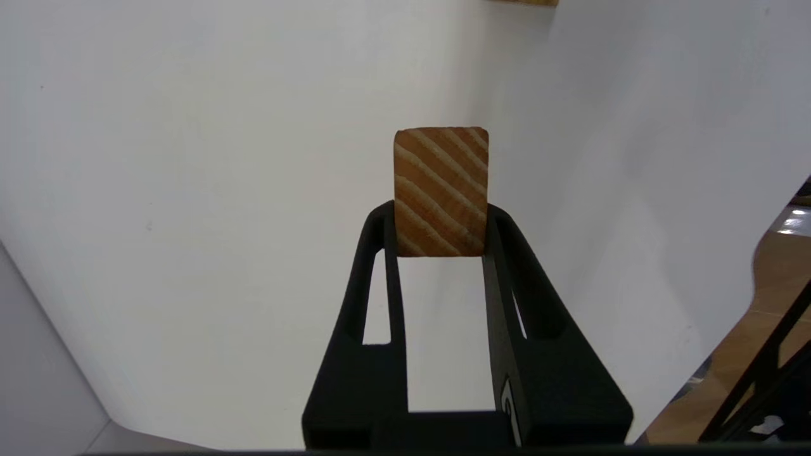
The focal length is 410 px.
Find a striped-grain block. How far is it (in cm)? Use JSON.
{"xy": [440, 154], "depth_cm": 10.6}
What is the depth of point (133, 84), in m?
0.254
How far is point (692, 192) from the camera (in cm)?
23.5
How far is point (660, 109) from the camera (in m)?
0.212
